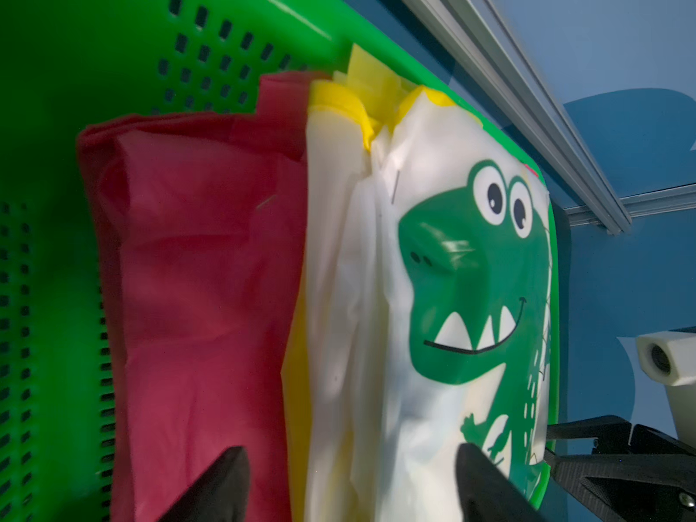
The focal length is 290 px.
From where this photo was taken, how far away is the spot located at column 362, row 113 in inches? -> Approximately 4.0 in.
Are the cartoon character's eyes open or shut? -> Open
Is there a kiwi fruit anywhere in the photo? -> No, there isn't one.
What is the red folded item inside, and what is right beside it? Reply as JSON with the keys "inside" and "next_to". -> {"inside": "green basket", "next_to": "white plastic item with a cartoon dinosaur"}
